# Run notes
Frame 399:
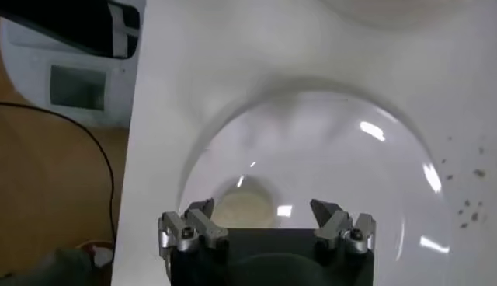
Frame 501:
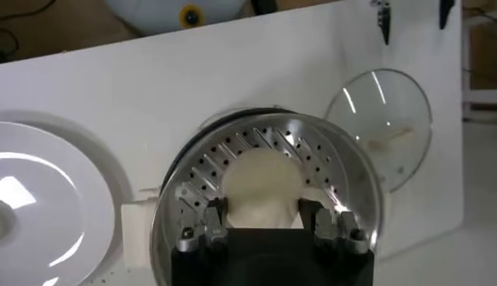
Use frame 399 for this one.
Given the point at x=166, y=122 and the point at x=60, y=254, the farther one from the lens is the point at x=60, y=254.
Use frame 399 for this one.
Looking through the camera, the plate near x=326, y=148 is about 12.0 in away.
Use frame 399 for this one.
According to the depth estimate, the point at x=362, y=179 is 12.2 in from the camera.
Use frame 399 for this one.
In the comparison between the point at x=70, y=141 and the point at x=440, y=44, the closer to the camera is the point at x=440, y=44.
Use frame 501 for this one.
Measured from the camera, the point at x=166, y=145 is 18.3 in away.
